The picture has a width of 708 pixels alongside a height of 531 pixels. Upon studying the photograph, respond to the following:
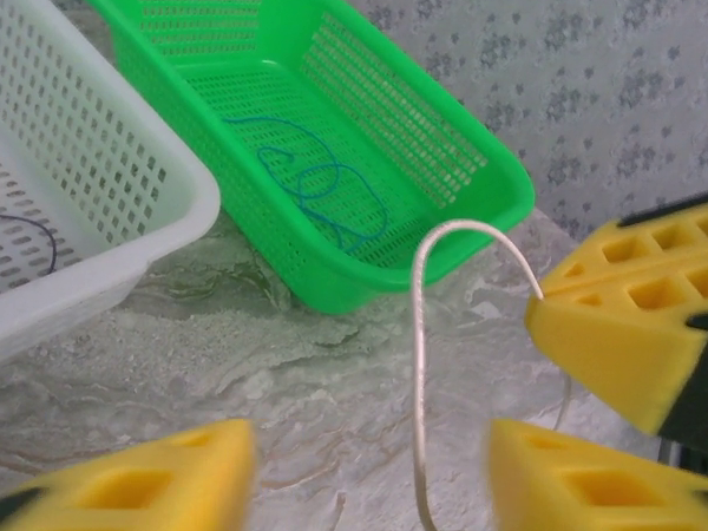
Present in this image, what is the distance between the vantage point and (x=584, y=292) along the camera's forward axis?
117mm

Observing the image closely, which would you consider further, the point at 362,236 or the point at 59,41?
the point at 362,236

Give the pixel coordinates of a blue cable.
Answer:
(321, 188)

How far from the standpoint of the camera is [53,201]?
0.316 meters

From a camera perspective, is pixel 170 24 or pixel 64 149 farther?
pixel 170 24

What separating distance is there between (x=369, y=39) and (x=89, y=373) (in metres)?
0.403

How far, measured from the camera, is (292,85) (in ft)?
1.743

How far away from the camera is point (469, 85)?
2.157 ft

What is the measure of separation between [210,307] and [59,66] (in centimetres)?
17.5

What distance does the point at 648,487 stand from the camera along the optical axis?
2.52 inches

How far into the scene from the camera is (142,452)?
2.98 inches

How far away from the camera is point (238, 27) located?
49.0cm

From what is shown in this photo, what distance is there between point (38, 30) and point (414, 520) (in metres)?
0.382

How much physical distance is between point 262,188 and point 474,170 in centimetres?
24.8

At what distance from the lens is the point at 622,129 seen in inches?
22.34

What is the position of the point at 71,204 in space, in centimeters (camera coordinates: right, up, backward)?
(-19.0, 4.1, -31.2)

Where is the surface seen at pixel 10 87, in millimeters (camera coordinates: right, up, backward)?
(-232, 120, -314)
